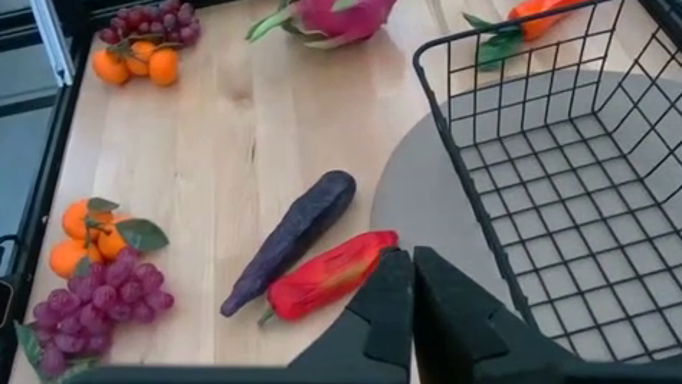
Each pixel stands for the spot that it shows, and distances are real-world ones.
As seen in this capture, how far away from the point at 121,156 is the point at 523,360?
56.7 centimetres

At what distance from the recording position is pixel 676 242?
0.387m

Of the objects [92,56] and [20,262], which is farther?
[92,56]

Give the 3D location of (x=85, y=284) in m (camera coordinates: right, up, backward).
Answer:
(-0.218, -0.079, -0.402)

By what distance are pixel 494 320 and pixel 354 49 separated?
55.3 cm

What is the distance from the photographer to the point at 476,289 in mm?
80

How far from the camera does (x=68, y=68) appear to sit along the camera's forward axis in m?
0.637

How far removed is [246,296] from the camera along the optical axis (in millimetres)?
402

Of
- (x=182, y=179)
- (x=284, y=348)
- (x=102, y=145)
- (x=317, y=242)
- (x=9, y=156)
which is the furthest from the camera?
(x=9, y=156)

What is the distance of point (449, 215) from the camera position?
43.8 cm

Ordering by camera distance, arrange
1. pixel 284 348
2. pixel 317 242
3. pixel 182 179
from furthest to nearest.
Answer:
pixel 182 179
pixel 317 242
pixel 284 348

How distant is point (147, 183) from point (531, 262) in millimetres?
403

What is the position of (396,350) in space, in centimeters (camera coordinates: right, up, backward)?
(0.7, -2.1, -6.2)

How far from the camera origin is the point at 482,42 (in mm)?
548

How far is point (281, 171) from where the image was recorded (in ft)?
1.631

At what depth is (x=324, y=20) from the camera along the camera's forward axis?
53.7 cm

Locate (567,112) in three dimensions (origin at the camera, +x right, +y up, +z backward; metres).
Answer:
(0.236, 0.082, -0.480)

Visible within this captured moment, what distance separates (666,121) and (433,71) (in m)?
0.244

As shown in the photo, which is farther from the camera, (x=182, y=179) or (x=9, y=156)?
(x=9, y=156)

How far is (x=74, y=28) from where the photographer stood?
674mm

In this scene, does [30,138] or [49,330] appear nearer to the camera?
[49,330]

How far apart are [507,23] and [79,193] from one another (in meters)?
0.476

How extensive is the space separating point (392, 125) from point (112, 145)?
33.0 centimetres
